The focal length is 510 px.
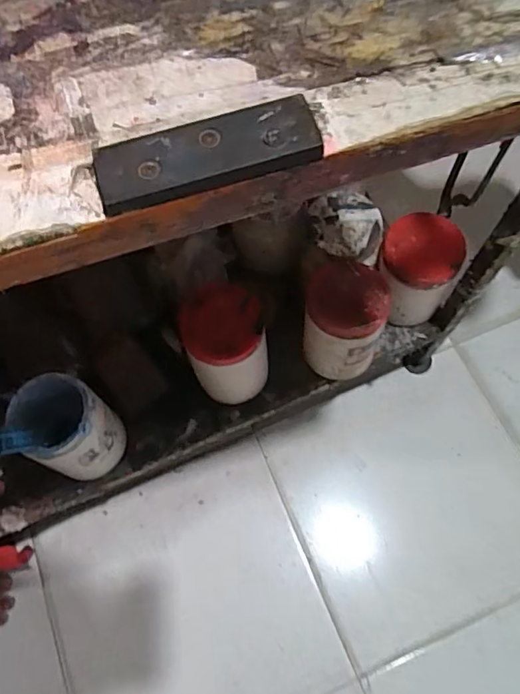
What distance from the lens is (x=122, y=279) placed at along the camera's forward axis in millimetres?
728

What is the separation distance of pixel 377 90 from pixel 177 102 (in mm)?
73

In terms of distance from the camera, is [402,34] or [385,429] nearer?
[402,34]

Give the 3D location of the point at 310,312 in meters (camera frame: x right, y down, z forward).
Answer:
(0.062, -0.043, 0.625)

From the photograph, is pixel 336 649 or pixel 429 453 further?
pixel 429 453

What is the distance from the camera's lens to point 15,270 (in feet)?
0.579

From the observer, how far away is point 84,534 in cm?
82.4

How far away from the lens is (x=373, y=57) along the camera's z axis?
192mm

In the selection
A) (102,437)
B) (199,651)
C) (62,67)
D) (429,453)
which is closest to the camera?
(62,67)

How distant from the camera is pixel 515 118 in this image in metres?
0.190

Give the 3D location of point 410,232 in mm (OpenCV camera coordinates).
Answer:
(194, -147, 658)

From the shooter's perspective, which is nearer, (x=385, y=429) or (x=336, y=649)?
(x=336, y=649)

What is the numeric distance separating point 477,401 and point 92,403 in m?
0.663

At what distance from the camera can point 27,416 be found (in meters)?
0.605

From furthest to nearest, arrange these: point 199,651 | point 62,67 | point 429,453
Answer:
point 429,453 → point 199,651 → point 62,67

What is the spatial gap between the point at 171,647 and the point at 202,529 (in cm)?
17.0

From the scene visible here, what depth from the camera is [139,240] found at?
0.184 m

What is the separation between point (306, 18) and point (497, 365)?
85.8 cm

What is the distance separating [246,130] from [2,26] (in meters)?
0.116

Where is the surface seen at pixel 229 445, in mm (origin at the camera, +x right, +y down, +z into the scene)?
(-53, 171, 885)

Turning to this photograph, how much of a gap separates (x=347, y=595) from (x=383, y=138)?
30.42 inches

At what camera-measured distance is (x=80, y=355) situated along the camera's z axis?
0.711 metres

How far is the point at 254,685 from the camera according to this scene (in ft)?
2.463
